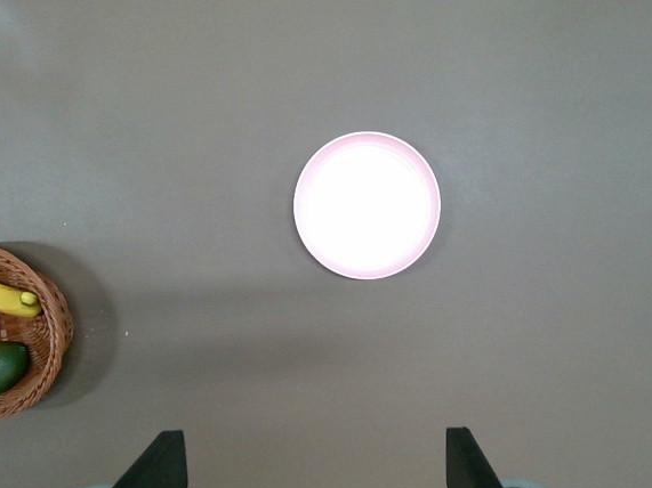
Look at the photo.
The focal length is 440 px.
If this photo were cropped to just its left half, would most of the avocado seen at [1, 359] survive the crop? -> yes
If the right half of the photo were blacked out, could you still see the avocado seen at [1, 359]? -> yes
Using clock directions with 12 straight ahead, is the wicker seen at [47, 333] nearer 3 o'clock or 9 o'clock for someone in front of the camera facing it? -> 3 o'clock
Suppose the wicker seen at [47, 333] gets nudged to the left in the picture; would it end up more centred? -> no
